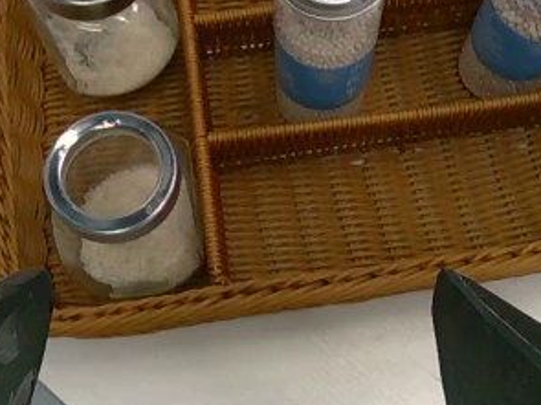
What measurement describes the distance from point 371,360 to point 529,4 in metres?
0.225

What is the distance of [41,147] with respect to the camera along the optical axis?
0.481 meters

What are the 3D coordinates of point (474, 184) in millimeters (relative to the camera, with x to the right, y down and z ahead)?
(134, -12, 471)

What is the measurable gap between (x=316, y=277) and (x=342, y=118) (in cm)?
9.9

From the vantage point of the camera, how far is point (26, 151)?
1.504ft

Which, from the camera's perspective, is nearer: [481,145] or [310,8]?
[310,8]

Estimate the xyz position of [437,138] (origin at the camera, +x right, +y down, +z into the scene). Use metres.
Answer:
(0.110, -0.042, 0.476)

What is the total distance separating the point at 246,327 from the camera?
1.478 ft

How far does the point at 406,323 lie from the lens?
44.9cm

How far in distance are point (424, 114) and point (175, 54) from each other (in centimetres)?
18.4

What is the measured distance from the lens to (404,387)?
437 millimetres

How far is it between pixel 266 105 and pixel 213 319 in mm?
154

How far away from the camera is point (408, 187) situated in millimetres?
471

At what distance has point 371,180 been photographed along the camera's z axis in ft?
1.554

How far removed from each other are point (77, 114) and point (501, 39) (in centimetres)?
27.9

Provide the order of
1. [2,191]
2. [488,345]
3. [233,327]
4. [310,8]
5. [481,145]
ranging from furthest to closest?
[481,145], [233,327], [2,191], [310,8], [488,345]

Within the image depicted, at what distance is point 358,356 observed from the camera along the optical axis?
0.443 meters

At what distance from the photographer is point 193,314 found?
1.291 feet

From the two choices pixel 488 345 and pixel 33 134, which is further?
pixel 33 134

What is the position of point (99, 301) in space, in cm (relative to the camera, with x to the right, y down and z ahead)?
(-10.6, 6.2, 44.7)

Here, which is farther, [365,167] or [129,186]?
[365,167]

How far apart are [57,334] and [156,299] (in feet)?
0.188

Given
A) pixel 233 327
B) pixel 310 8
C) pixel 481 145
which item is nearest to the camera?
pixel 310 8
